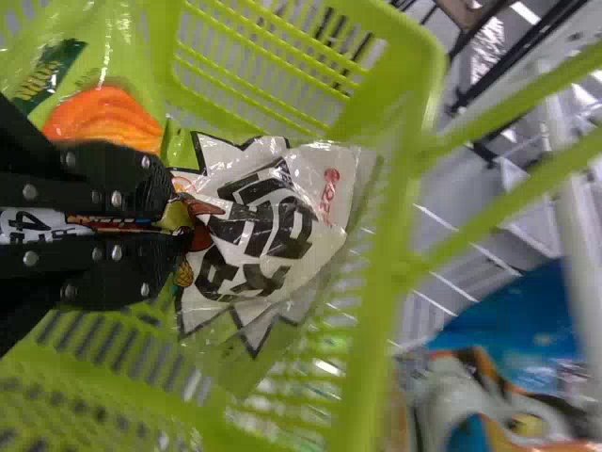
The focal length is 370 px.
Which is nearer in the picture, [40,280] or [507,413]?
[40,280]

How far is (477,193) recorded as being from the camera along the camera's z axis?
1.988 metres

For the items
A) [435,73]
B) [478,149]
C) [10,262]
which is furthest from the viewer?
[478,149]

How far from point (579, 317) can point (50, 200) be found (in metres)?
0.177

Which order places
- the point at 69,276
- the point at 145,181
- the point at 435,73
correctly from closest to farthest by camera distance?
the point at 69,276 < the point at 145,181 < the point at 435,73

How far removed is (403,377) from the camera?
0.334 meters

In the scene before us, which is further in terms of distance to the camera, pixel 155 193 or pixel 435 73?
pixel 435 73

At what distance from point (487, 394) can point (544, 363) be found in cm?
4.7

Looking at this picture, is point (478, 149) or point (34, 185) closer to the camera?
point (34, 185)

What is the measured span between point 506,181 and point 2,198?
7.567 ft

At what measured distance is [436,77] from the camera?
0.229 meters

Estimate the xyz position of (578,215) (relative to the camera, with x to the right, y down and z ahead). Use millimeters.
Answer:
(116, -4, 155)

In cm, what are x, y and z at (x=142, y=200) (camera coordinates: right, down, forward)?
(-6.2, -0.9, 14.0)

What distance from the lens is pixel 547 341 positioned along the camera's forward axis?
0.870 feet

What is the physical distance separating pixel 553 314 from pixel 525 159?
258.3 centimetres

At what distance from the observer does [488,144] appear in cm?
231.4

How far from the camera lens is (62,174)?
11.3 cm

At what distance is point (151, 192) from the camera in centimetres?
14.4

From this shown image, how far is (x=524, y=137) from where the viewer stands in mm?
2657

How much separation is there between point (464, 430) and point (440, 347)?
7.3 centimetres

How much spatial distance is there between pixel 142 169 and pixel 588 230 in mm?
178

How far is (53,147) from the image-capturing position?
10.8 cm

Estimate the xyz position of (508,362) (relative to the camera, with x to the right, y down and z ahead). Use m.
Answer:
(0.155, 0.106, 0.281)
